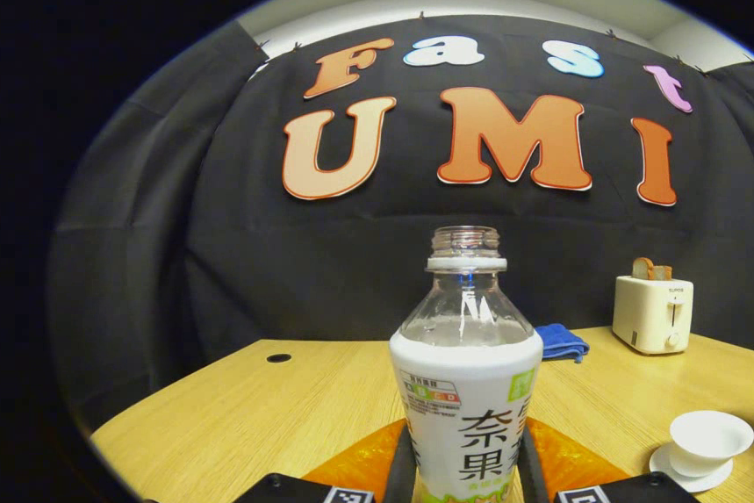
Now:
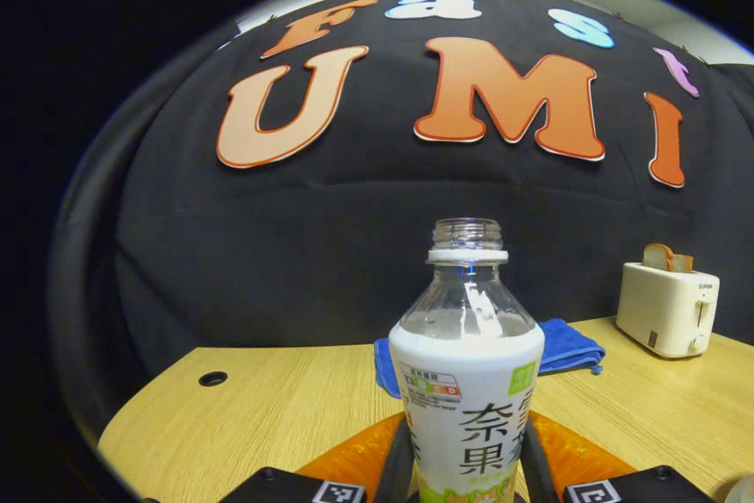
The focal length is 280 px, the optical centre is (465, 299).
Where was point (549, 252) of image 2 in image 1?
[548, 269]
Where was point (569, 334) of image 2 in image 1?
[561, 334]
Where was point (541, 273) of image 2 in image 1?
[542, 288]
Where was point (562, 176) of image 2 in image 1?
[555, 205]
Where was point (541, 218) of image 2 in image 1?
[540, 241]
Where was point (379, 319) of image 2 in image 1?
hidden
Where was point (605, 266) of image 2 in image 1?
[600, 280]
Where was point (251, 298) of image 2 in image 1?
[309, 301]
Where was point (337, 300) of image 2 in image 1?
[379, 306]
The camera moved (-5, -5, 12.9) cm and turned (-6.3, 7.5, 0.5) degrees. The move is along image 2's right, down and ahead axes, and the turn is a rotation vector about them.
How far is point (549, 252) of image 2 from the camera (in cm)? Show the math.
In image 1: (548, 269)
Lens distortion: too large to triangulate
Estimated depth ≈ 51.8 cm
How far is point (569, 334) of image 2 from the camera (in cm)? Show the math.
In image 1: (561, 334)
Lens distortion: small
With the camera's turn undone = (561, 334) rotated by (6.3, -7.5, -0.5) degrees = (521, 302)
Parallax in x = 521 - 569 = -48 px
Pixels from centre = 521 - 465 = 56 px
Depth = (focal length × move right - pixels from centre × move ahead) / parallax = (280 × (-5) - 56 × 12.9) / (-48) = (-1400 - 722.4) / (-48) = -2122.4 / (-48) = 44.2 cm
